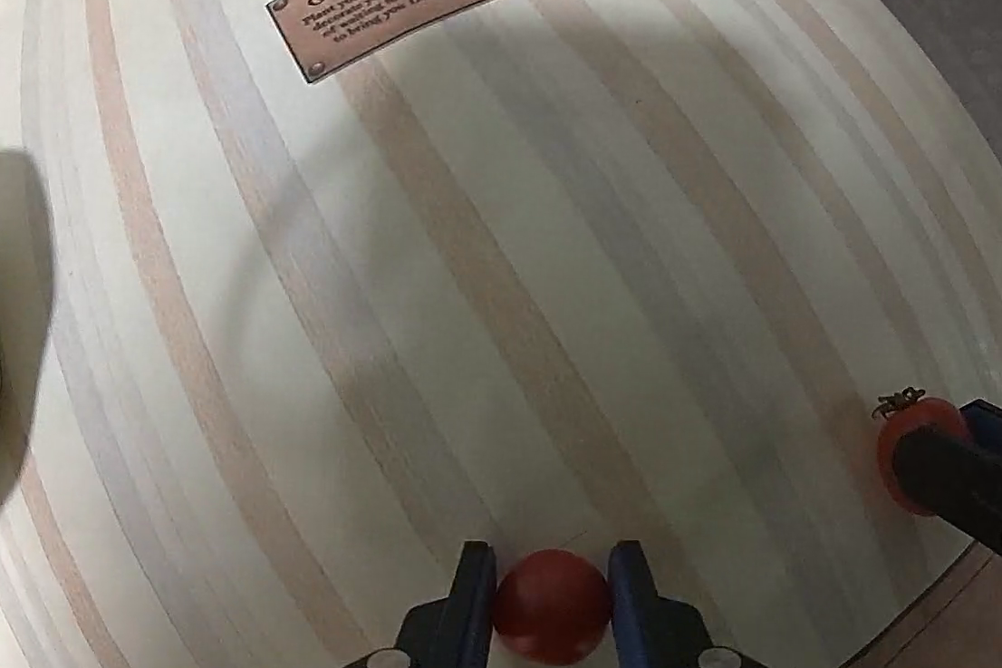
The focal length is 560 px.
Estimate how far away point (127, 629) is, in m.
0.121
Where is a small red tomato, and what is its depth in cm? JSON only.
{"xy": [548, 605], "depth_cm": 10.9}
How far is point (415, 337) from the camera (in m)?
0.130
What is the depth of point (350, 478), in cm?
12.8
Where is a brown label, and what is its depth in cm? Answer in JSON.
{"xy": [396, 1], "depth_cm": 13.3}
